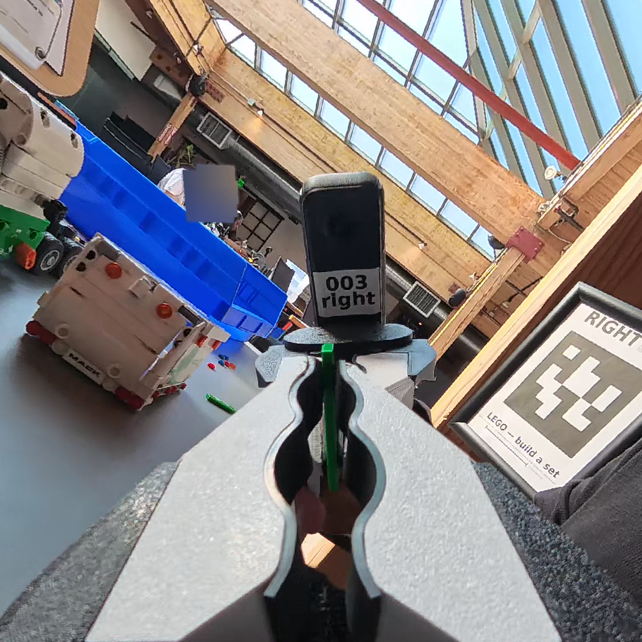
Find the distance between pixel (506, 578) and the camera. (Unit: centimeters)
Approx. 6.6 centimeters.

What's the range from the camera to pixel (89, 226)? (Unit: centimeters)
Approx. 65.5 centimeters.

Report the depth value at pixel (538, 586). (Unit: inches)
Approx. 2.5 inches.

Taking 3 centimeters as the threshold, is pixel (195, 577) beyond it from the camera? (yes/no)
Yes.

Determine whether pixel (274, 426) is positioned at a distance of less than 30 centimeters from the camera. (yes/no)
Yes.

